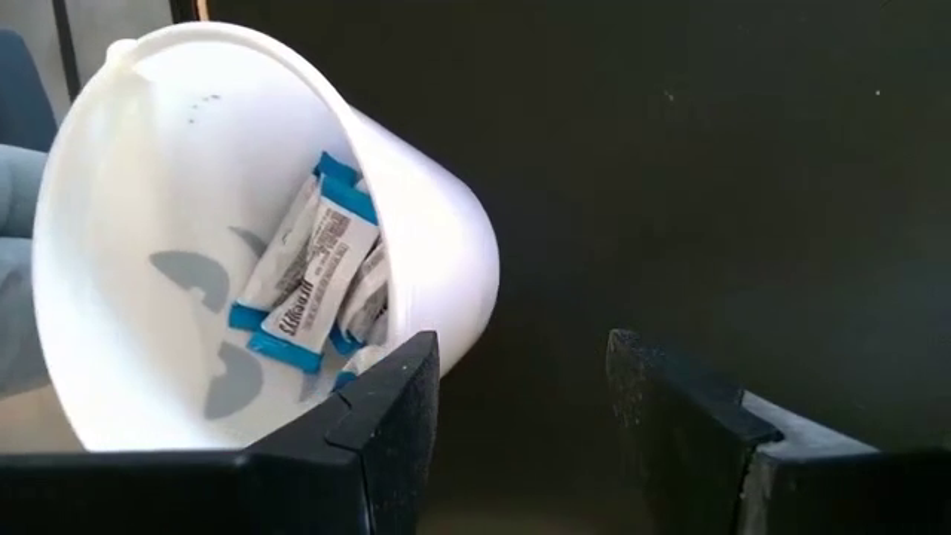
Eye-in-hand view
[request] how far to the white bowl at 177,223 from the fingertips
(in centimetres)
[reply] 15.2
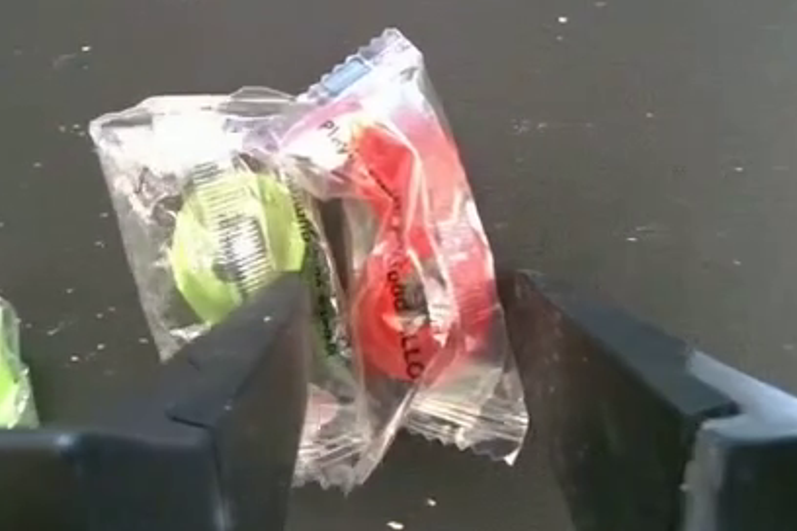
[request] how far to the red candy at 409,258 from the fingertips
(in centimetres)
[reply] 1.5
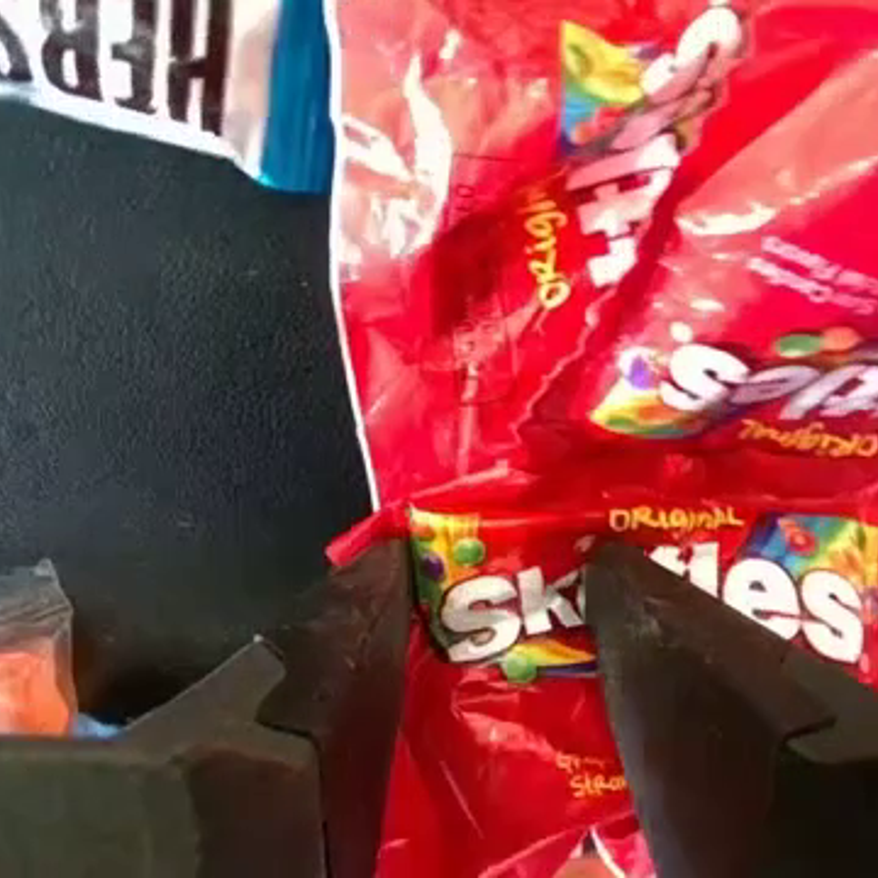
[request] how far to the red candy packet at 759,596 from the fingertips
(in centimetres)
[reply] 3.3
